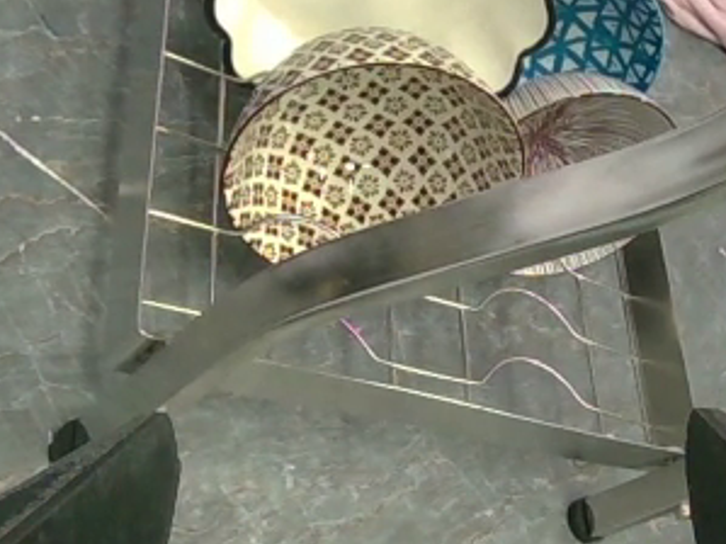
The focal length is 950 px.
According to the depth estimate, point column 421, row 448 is 17 inches from the camera.
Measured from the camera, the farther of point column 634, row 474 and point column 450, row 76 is point column 634, row 474.
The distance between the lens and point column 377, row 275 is 9 inches.
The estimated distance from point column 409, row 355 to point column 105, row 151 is 7 inches.
